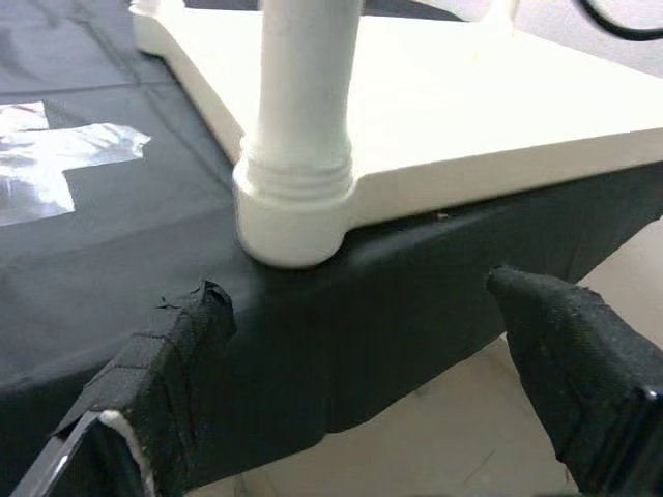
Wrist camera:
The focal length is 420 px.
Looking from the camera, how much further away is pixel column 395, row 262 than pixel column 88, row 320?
6cm
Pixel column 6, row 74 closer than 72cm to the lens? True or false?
true
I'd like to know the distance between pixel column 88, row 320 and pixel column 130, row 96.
20cm
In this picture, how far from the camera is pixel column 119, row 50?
36cm
